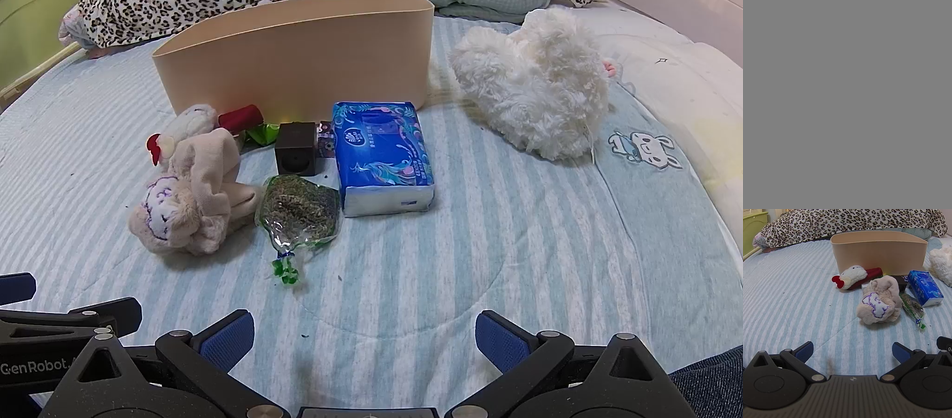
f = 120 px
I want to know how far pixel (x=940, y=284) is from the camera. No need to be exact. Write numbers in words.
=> Twenty-nine centimetres.
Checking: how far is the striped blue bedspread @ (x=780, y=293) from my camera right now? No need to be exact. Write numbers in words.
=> Thirty-two centimetres.
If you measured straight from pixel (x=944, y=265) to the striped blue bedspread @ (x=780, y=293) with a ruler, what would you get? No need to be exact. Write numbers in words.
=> Fifty-two centimetres.
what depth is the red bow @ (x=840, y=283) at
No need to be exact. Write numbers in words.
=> Twenty-eight centimetres.
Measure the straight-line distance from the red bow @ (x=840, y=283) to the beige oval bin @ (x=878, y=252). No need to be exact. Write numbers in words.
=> Thirteen centimetres.
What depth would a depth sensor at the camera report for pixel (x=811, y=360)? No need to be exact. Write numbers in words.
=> Nineteen centimetres.
